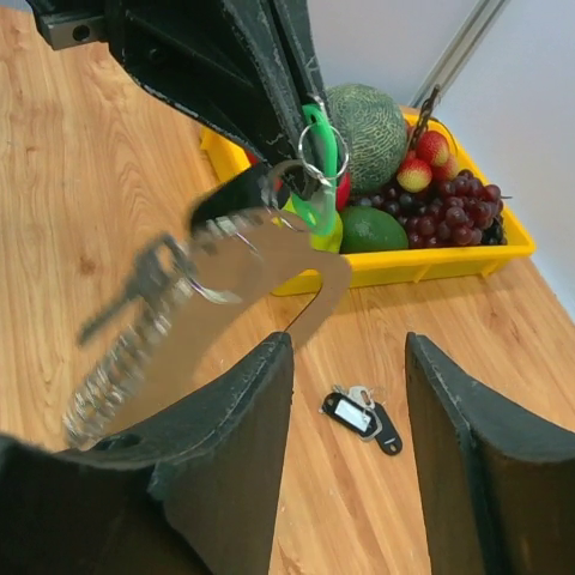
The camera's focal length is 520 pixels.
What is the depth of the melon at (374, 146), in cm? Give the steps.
True size ≈ 10.7 cm
Edge pixels: (357, 83), (385, 183)
Apparent size = √((385 − 357)² + (183 − 83)²) = 104 px
Distance from the camera = focal length × true size / apparent size = 520 × 10.7 / 104 = 53.5 cm
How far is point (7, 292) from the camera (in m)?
0.348
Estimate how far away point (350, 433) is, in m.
0.415
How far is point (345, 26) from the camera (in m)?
0.755
